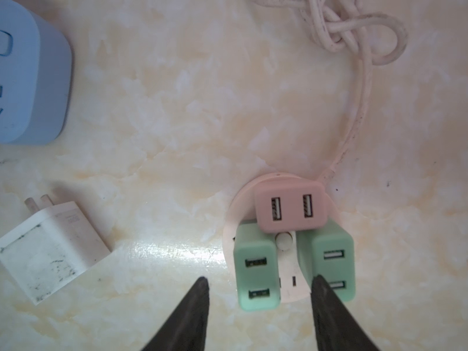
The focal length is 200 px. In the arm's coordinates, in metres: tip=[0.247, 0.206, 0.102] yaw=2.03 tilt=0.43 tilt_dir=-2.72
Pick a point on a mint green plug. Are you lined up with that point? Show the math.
Mint green plug: pixel (255, 256)
Spot straight below the gripper: (258, 267)
Offset right in the picture ≈ -0.002 m
Offset up in the picture ≈ 0.007 m
Picture right, in the arm's axes = (cos(yaw), sin(yaw)) = (cos(2.03), sin(2.03)) = (-0.443, 0.896)
Picture up, in the arm's axes = (-sin(yaw), cos(yaw)) = (-0.896, -0.443)
Move = offset right × picture right + offset up × picture up = -0.002 × (-0.443, 0.896) + 0.007 × (-0.896, -0.443) = (-0.005, -0.005) m
Goal = tip + move = (0.247, 0.206) + (-0.005, -0.005) = (0.242, 0.201) m
Distance to move = √((-0.005)² + (-0.005)²) = 0.007 m
Lined up (within 0.02 m)? 0.007 < 0.02, so yes
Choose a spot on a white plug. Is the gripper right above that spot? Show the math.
White plug: pixel (54, 245)
Spot straight below the gripper: (258, 267)
Offset right in the picture ≈ -0.158 m
Offset up in the picture ≈ -0.002 m
Picture right, in the arm's axes = (cos(yaw), sin(yaw)) = (cos(2.03), sin(2.03)) = (-0.443, 0.896)
Picture up, in the arm's axes = (-sin(yaw), cos(yaw)) = (-0.896, -0.443)
Move = offset right × picture right + offset up × picture up = -0.158 × (-0.443, 0.896) + (-0.002) × (-0.896, -0.443) = (0.072, -0.141) m
Goal = tip + move = (0.247, 0.206) + (0.072, -0.141) = (0.319, 0.065) m
Distance to move = √(0.072² + (-0.141)²) = 0.158 m
Lined up (within 0.02 m)? 0.158 ≥ 0.02, so no
